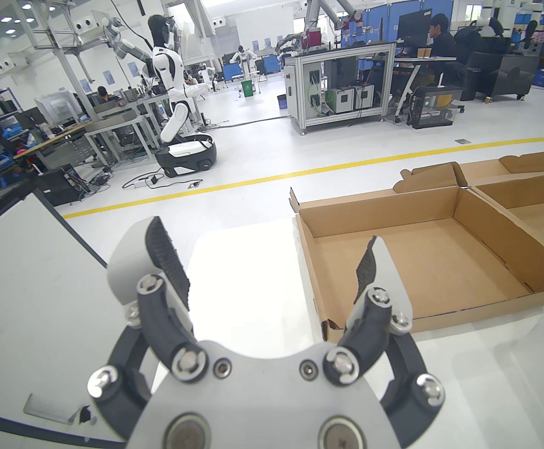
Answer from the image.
point (239, 15) or point (173, 35) farther away: point (239, 15)
point (350, 139) depth estimate (metres): 2.44
more remote of point (260, 236) and point (262, 211): point (262, 211)
point (173, 44) or point (252, 13) in front: point (173, 44)
straight-line distance point (173, 35) to point (350, 139) (metres): 2.26
